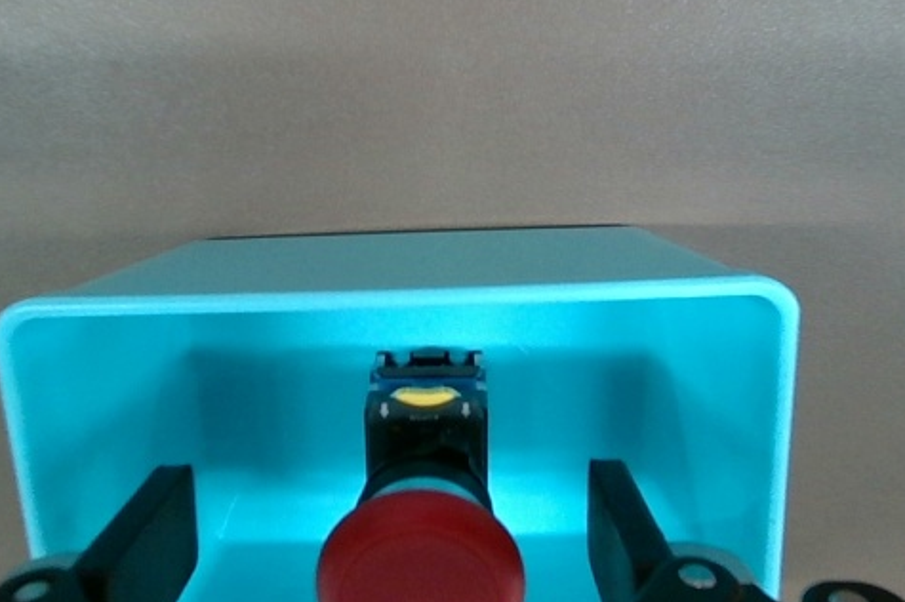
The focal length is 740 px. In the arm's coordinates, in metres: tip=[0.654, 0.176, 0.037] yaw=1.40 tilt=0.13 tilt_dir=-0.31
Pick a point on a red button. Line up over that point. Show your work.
Red button: pixel (420, 581)
Where the gripper would land: (394, 485)
Error right in the picture ≈ 0.008 m
Error up in the picture ≈ 0.003 m
Picture right, in the arm's axes = (cos(yaw), sin(yaw)) = (cos(1.40), sin(1.40)) = (0.170, 0.985)
Picture up, in the arm's axes = (-sin(yaw), cos(yaw)) = (-0.985, 0.170)
Move = error right × picture right + error up × picture up = 0.008 × (0.170, 0.985) + 0.003 × (-0.985, 0.170) = (-0.002, 0.008) m
New position = tip + move = (0.654, 0.176) + (-0.002, 0.008) = (0.652, 0.184) m
Length of the move = √((-0.002)² + 0.008²) = 0.008 m
Already lined up (within 0.02 m)? 0.008 < 0.02, so yes
